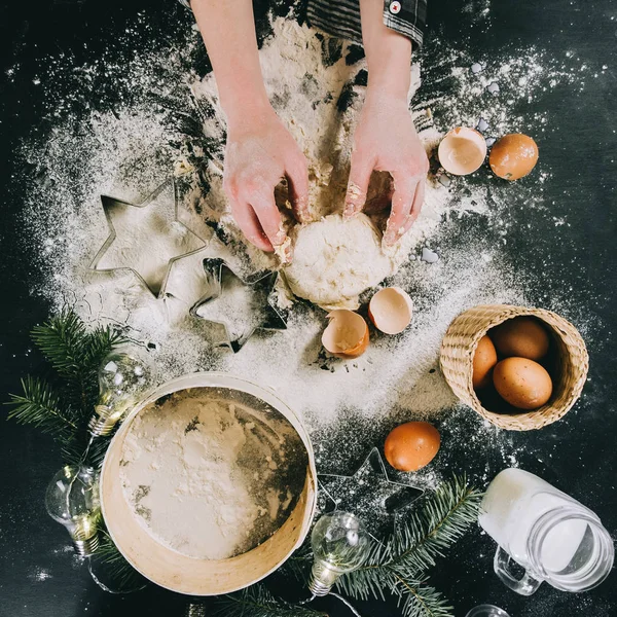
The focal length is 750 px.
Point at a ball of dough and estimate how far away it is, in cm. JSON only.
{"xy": [337, 260], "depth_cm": 76.3}
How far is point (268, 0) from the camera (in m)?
0.794
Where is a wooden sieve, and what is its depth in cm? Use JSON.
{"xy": [187, 566], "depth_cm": 70.9}
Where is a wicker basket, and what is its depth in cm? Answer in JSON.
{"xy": [564, 367], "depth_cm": 68.8}
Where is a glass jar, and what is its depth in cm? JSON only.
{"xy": [544, 535], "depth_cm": 69.8}
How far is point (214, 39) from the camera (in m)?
0.732
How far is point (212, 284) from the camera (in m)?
0.776
